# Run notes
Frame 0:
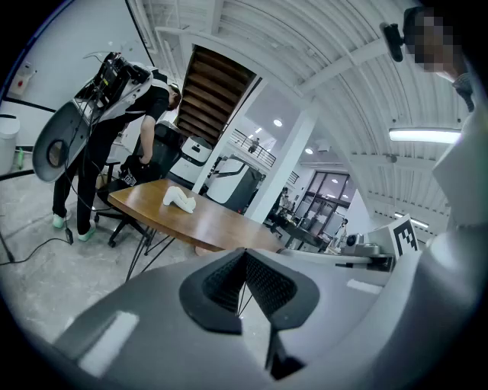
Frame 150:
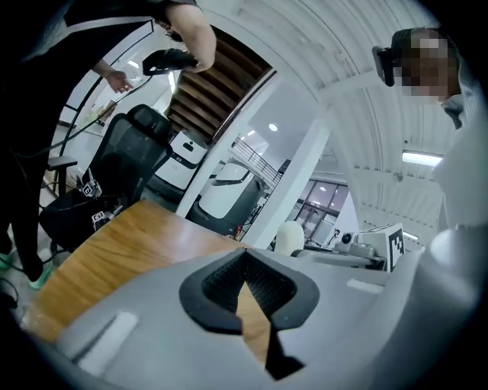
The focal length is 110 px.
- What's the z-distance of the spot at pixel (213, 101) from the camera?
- approx. 1.91 m
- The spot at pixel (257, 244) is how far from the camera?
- approx. 1.24 m
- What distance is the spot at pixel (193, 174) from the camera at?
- approx. 1.81 m
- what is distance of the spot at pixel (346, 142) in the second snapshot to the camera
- approx. 1.63 m
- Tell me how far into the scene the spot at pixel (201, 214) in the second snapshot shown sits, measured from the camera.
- approx. 1.43 m
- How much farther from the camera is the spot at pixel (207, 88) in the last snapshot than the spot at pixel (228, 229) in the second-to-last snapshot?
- 1.01 m
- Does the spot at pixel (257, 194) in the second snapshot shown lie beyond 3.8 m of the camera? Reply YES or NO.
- NO
